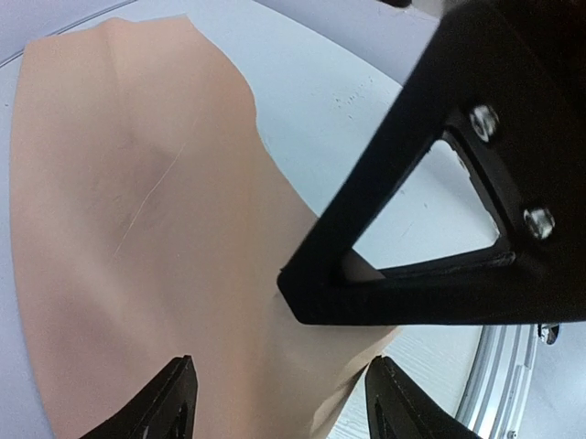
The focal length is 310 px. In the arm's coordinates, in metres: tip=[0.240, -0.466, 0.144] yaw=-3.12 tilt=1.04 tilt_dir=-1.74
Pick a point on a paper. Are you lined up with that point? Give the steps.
Paper: at (137, 229)
Going straight down, the gripper lands at: (230, 380)
Gap right in the picture ≈ -0.087 m
Gap up in the picture ≈ 0.111 m
Picture right, in the arm's axes = (cos(yaw), sin(yaw)) = (cos(-3.12), sin(-3.12)) = (-1.000, -0.022)
Picture up, in the arm's axes = (-sin(yaw), cos(yaw)) = (0.022, -1.000)
Move = gap right × picture right + gap up × picture up = -0.087 × (-1.000, -0.022) + 0.111 × (0.022, -1.000) = (0.089, -0.109) m
Goal = tip + move = (0.240, -0.466) + (0.089, -0.109) = (0.329, -0.575) m
Distance to move = √(0.089² + (-0.109)²) = 0.141 m
Lined up (within 0.02 m)? 0.141 ≥ 0.02, so no
